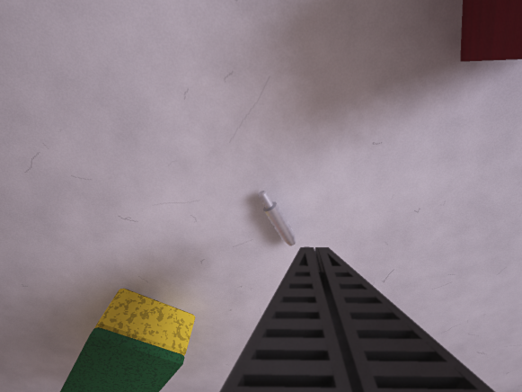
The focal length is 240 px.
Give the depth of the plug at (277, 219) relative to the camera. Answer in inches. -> 5.8 inches
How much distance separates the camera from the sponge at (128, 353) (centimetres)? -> 16.3 centimetres
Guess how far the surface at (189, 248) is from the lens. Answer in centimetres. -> 16.9 centimetres
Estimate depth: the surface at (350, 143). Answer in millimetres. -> 134 millimetres
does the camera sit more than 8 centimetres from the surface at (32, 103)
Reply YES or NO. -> YES
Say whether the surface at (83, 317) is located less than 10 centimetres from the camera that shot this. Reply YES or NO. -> NO
